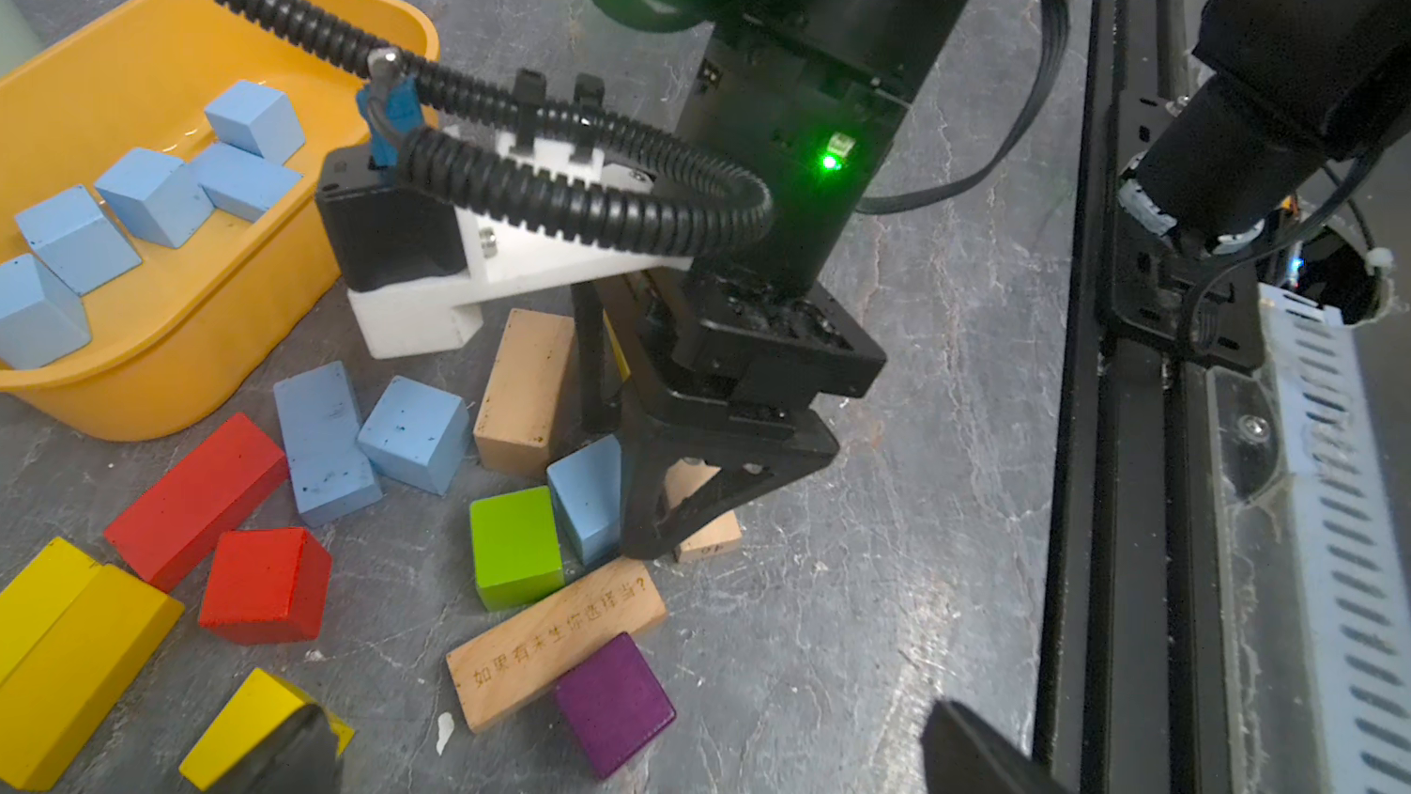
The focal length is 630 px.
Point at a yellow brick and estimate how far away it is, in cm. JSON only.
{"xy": [54, 698], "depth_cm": 20.3}
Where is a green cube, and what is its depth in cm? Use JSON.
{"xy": [512, 522], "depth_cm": 22.4}
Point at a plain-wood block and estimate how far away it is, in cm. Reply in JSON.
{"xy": [512, 663], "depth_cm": 21.4}
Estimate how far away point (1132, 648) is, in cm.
24.2
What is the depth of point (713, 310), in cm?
15.6
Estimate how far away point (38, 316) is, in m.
0.265
